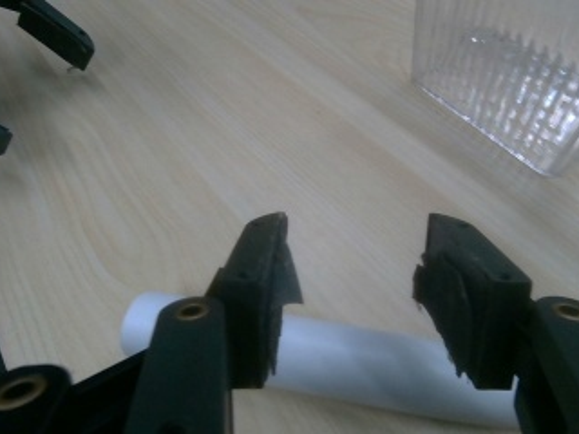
Where along the depth axis is the spot at pixel x=402, y=378, counting from the camera?
Options: 25.9cm | 12.6cm | 6.1cm
12.6cm
what is distance of the spot at pixel x=507, y=308 to the camera
Options: 12.6cm | 6.8cm
6.8cm
Taking depth into account, what's the distance between the spot at pixel x=402, y=378 and the spot at pixel x=366, y=348?
1.5cm
Is it the case that the spot at pixel x=366, y=348 is closer to the camera than the spot at pixel x=498, y=73?
Options: Yes | No
Yes
What distance separates the spot at pixel x=165, y=340 from the camera?
Options: 3.3cm | 6.2cm
6.2cm
Could you check which is nearer to the camera, the spot at pixel x=8, y=138 or the spot at pixel x=295, y=395?
Options: the spot at pixel x=295, y=395 | the spot at pixel x=8, y=138
the spot at pixel x=295, y=395
